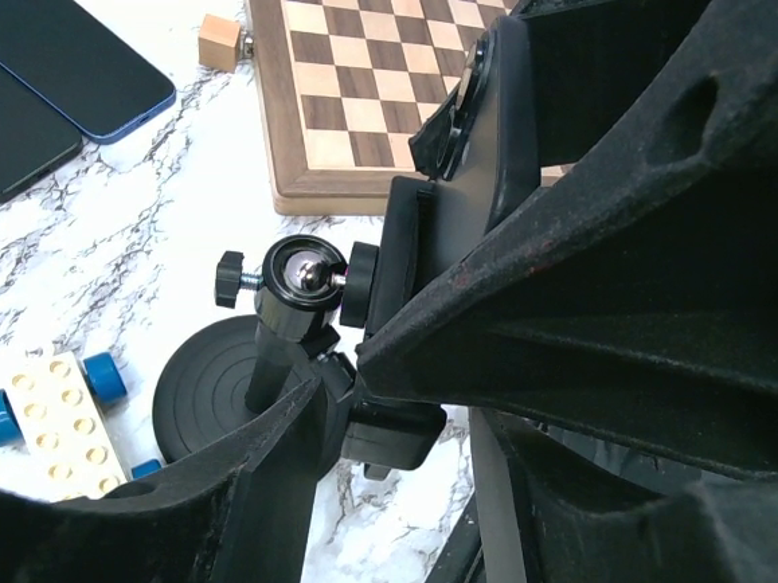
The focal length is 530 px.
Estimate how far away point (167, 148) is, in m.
0.353
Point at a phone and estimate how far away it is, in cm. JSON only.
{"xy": [503, 121], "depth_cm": 9.7}
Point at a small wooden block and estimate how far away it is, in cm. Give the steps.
Position in the image: (221, 40)
Endpoints: (198, 38), (239, 48)
Size in pixels = √((239 − 198)² + (48 − 38)²) = 42 px
Real size ≈ 2.8 cm
Depth = focal length × real size ÷ size in pixels = 530 × 2.8 ÷ 42 = 35.3 cm
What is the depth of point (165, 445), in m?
0.279
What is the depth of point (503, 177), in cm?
9.0
